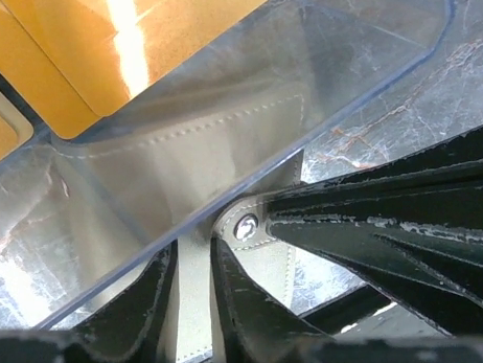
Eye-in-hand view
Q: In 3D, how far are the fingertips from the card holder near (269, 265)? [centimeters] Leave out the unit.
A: 4.1
